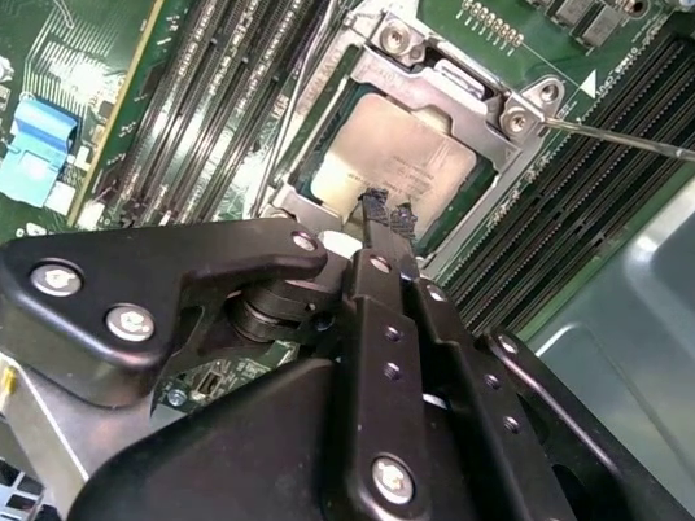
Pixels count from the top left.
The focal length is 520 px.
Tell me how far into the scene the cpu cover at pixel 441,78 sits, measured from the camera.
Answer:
It's 6.0 in away.
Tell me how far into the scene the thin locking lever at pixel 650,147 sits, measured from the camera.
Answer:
It's 4.8 in away.
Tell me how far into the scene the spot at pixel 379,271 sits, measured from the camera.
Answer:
It's 4.7 in away.
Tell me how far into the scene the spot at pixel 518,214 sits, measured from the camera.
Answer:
It's 7.1 in away.
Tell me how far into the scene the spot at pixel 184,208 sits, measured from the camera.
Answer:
It's 6.9 in away.
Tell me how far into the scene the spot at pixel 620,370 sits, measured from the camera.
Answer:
It's 6.7 in away.
